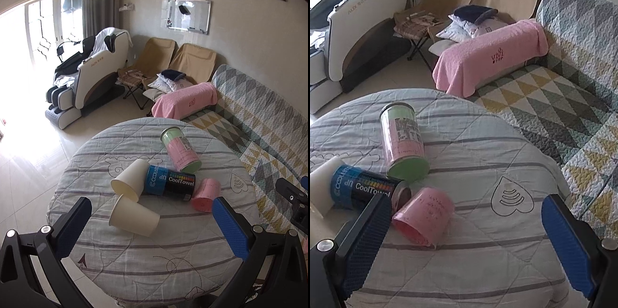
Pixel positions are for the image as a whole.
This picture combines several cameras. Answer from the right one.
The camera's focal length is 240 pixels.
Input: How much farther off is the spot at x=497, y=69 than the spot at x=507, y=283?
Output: 75.8 cm.
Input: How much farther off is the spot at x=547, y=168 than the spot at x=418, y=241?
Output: 9.1 cm.
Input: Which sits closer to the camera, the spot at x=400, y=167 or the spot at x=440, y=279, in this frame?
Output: The spot at x=440, y=279.
